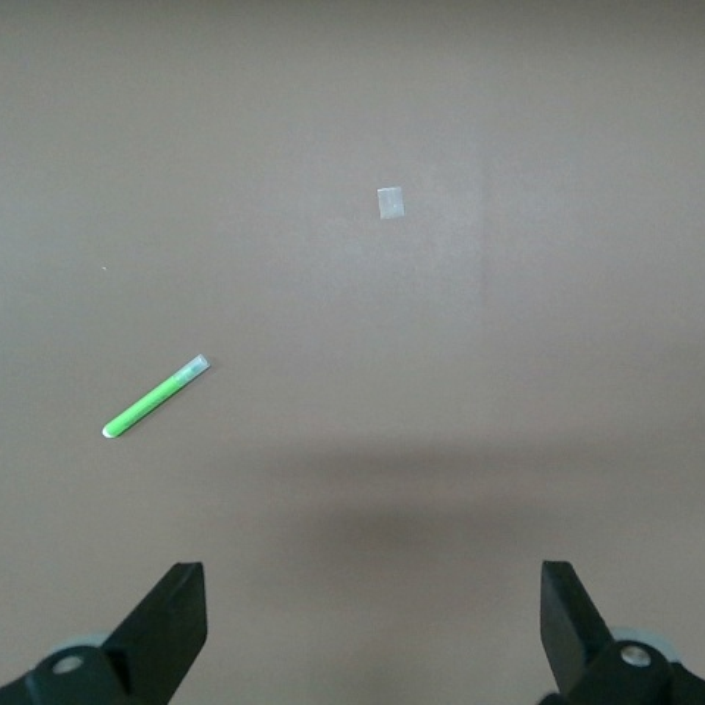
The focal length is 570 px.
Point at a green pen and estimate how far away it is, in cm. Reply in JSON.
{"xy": [156, 397], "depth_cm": 58.3}
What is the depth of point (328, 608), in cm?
60.5
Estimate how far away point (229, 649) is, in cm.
61.1
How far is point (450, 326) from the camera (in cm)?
57.9
